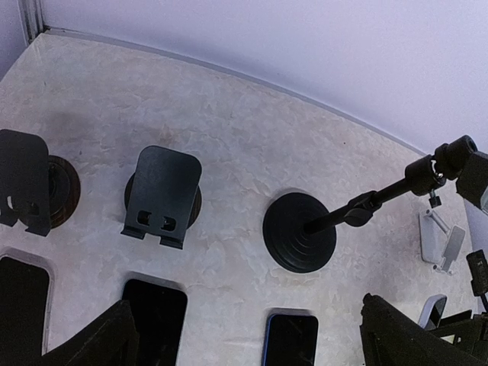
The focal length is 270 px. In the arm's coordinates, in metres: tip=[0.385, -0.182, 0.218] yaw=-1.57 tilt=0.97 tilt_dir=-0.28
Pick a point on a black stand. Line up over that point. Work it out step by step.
Black stand: at (299, 230)
Spot straight below the gripper: (177, 309)
Error right in the image ≈ 0.149 m
Error up in the image ≈ 0.100 m
Image right, in the arm's axes = (cos(yaw), sin(yaw)) = (cos(-1.57), sin(-1.57)) = (0.001, -1.000)
Image up, in the arm's axes = (-sin(yaw), cos(yaw)) = (1.000, 0.001)
Move = error right × image right + error up × image up = 0.149 × (0.001, -1.000) + 0.100 × (1.000, 0.001) = (0.100, -0.149) m
New position = tip + move = (0.385, -0.182) + (0.100, -0.149) = (0.485, -0.331) m
Distance to move = √(0.100² + (-0.149)²) = 0.179 m
Already lined up (within 0.02 m)? 0.179 ≥ 0.02, so no
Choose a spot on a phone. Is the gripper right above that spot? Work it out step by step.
Phone: at (290, 339)
Spot straight below the gripper: (177, 309)
Error right in the image ≈ 0.138 m
Error up in the image ≈ -0.039 m
Image right, in the arm's axes = (cos(yaw), sin(yaw)) = (cos(-1.57), sin(-1.57)) = (0.001, -1.000)
Image up, in the arm's axes = (-sin(yaw), cos(yaw)) = (1.000, 0.001)
Move = error right × image right + error up × image up = 0.138 × (0.001, -1.000) + (-0.039) × (1.000, 0.001) = (-0.039, -0.138) m
New position = tip + move = (0.385, -0.182) + (-0.039, -0.138) = (0.346, -0.320) m
Distance to move = √((-0.039)² + (-0.138)²) = 0.143 m
Lined up (within 0.02 m)? 0.143 ≥ 0.02, so no
